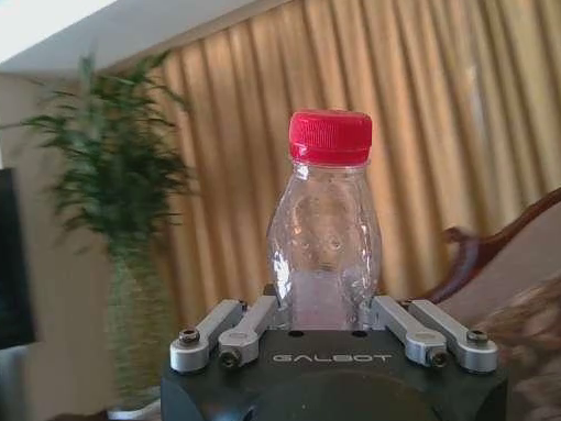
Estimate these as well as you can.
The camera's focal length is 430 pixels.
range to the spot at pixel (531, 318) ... 4.2 feet
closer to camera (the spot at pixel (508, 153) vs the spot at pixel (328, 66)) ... The spot at pixel (508, 153)
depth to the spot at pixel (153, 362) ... 7.1 feet
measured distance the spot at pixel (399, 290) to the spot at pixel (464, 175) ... 2.2 feet
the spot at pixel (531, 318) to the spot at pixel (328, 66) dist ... 5.4 feet
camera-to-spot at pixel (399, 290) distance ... 7.3 feet
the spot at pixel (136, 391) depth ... 7.2 feet
